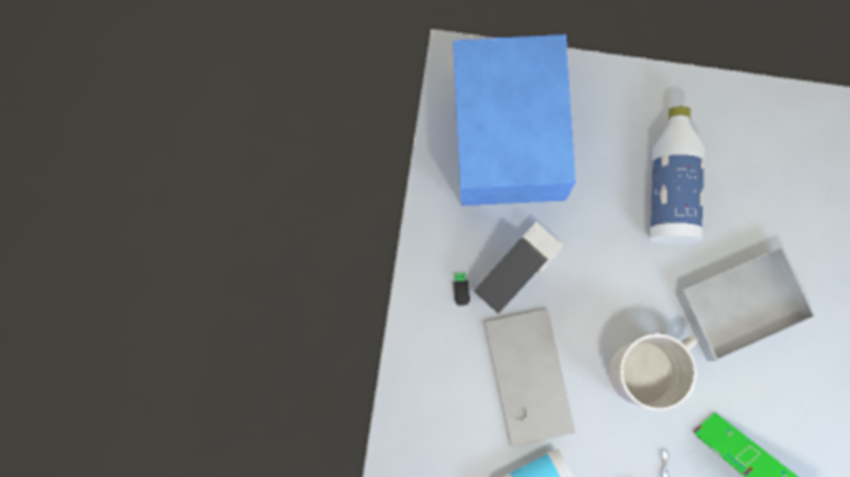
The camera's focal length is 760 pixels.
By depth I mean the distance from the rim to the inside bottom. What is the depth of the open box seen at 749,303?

4 centimetres

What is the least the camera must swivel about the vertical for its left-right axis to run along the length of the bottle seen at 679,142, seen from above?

86°

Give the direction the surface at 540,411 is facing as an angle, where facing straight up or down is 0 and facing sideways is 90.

0°

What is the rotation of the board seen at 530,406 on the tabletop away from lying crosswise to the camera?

78°

